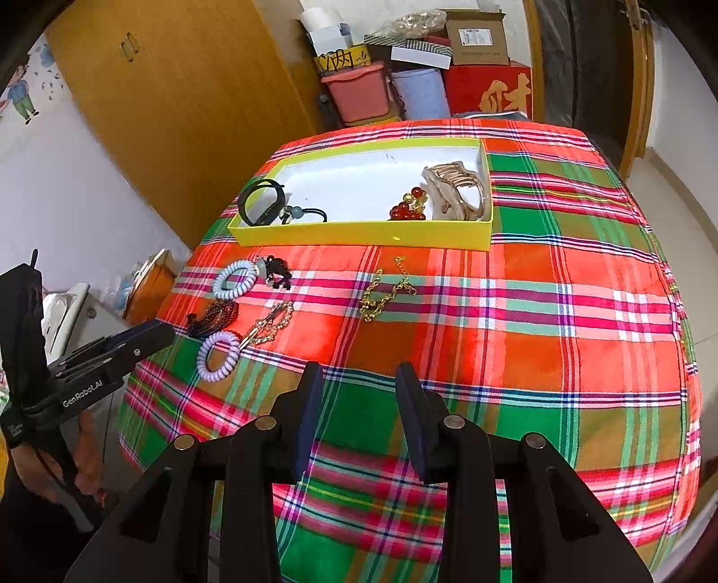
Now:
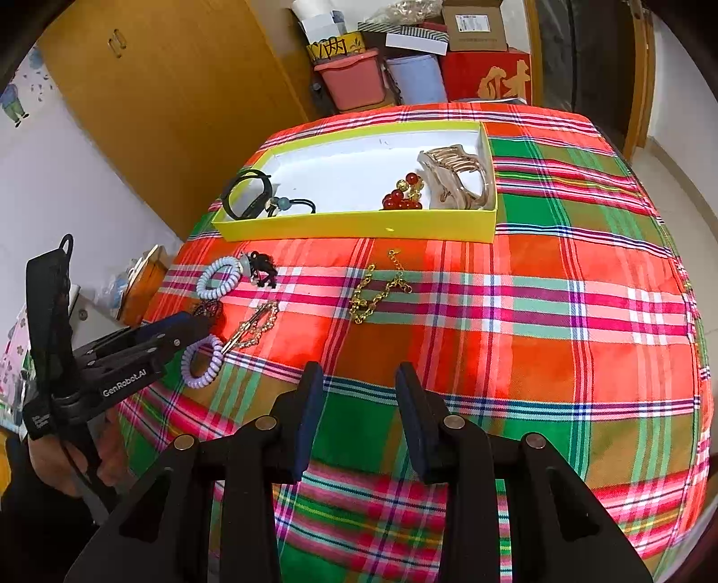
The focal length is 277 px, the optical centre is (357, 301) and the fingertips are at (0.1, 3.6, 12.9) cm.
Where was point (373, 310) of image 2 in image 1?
[381, 310]
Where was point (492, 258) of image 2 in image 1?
[488, 265]
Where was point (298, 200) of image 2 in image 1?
[310, 209]
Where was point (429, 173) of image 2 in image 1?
[432, 187]
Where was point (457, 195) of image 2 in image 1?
[456, 208]
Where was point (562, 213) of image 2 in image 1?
[554, 224]
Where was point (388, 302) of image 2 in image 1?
[395, 303]
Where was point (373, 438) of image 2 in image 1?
[380, 423]
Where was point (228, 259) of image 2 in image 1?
[243, 262]
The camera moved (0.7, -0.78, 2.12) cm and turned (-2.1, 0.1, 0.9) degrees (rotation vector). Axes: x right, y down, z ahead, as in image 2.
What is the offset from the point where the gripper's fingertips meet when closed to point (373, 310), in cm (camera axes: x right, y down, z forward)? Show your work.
In image 1: (381, 310)
Lens distortion: small
Corrected for the turn = (381, 310) rotated by (2.1, -0.1, -0.9) degrees = (381, 299)
Disparity in y = 299 - 310 = -11 px
Pixels from centre = 299 - 301 = -2 px
Depth = (focal length * move down - pixels from centre * move ahead) / disparity = (277 * (-0.78) - (-2) * 2.12) / (-11) = (-216.06 - (-4.24)) / (-11) = -211.82 / (-11) = 19.3 cm
Right of the camera = (x - centre x) * depth / focal length = (373 - 357) * 19.3 / 277 = 1.1 cm
Down from the camera = (y - centre y) * depth / focal length = (310 - 301) * 19.3 / 277 = 0.6 cm
Offset = (right, down, depth) - fingertips = (1.1, 0.6, 19.3) - (0.1, 3.6, 12.9) = (1.0, -3.0, 6.4) cm
Between the fingers? no
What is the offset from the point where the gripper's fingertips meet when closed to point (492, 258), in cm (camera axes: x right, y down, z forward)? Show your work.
In image 1: (488, 265)
Lens distortion: small
Corrected for the turn = (488, 265) rotated by (2.1, -0.1, -0.9) degrees = (487, 253)
Disparity in x = 487 - 492 = -5 px, too small to triangulate
Depth ≈ 18.0 cm
Right of the camera ≈ 9.7 cm
Down from the camera ≈ -3.0 cm
Offset = (right, down, depth) - fingertips = (9.7, -3.0, 18.0) - (0.1, 3.6, 12.9) = (9.6, -6.6, 5.1) cm
Between the fingers? no
